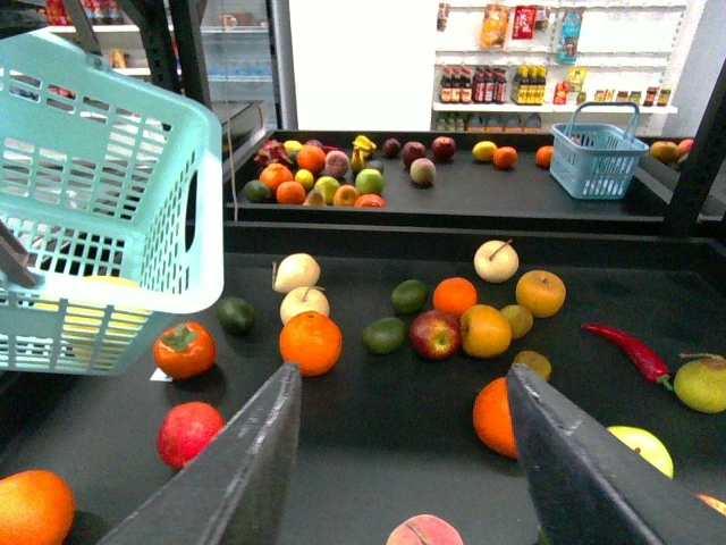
Prompt: Let me check the distance from the red apple located at 433,334 to the red chilli located at 638,351.
A) 13.0 in
B) 6.7 in
C) 3.4 in
Response: A) 13.0 in

Prompt: Let me know how far beyond the point at 142,305 the red chilli located at 638,351 sits along the viewing direction.
A) 15.7 in
B) 33.3 in
Response: A) 15.7 in

Prompt: What's the depth to the red apple located at 433,334?
A) 44.9 in
B) 17.5 in
C) 28.0 in
D) 71.8 in
Response: C) 28.0 in

Prompt: Seen from the camera, which is farther off, the point at 120,313 or the point at 42,412?
A) the point at 120,313
B) the point at 42,412
Response: B) the point at 42,412

Prompt: Tell me the distance from the camera to the point at 27,527.
A) 17.4 in
B) 10.9 in
C) 27.9 in
Response: A) 17.4 in

Prompt: What's the depth to the point at 213,320?
A) 53.3 in
B) 32.6 in
Response: B) 32.6 in

